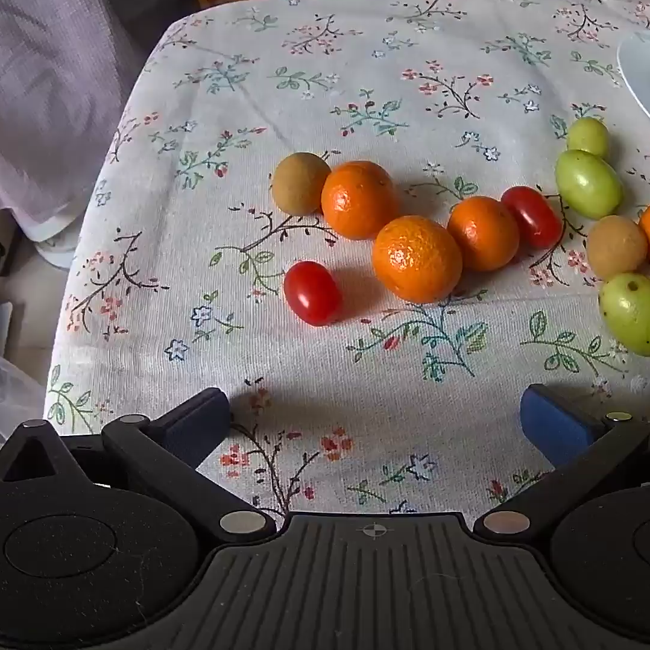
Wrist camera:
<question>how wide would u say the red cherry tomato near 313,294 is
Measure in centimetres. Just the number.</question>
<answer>2</answer>
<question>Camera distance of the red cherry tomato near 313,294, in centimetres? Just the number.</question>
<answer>16</answer>
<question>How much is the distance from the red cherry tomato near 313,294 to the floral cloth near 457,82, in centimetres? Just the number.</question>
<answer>17</answer>
